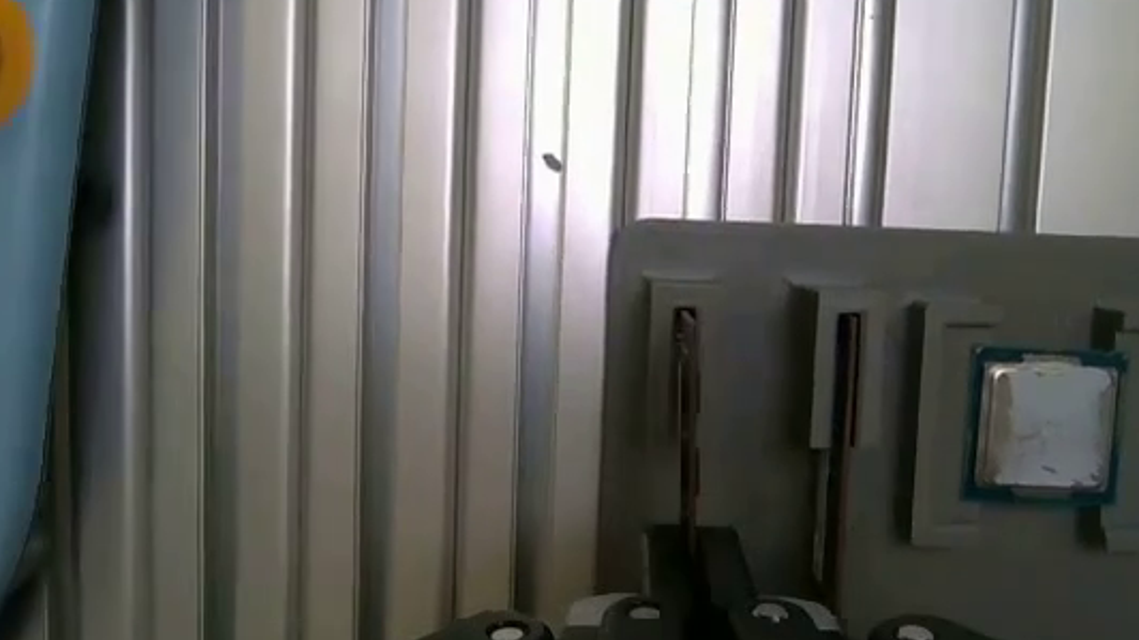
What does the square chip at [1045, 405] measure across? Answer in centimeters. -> Approx. 3.5cm
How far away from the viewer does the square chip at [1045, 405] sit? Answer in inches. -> Approx. 7.7in
